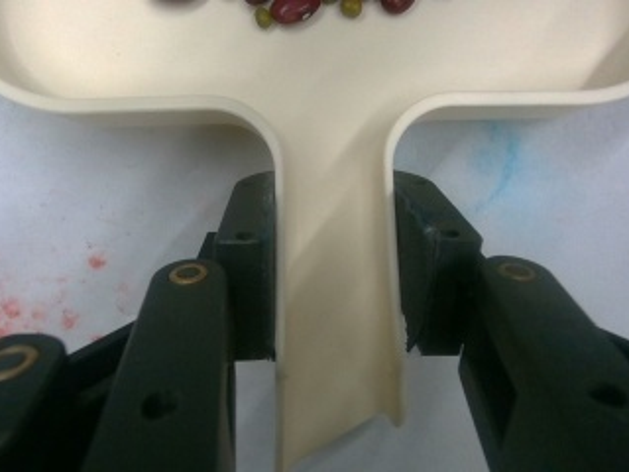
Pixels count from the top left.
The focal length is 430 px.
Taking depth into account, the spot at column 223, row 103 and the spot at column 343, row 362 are 0.063 m apart.
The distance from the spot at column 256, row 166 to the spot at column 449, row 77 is 0.053 m.
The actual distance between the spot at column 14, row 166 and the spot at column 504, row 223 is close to 0.137 m.
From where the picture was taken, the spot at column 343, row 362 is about 0.100 m away.
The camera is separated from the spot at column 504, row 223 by 0.118 m.
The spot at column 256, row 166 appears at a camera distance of 0.116 m.
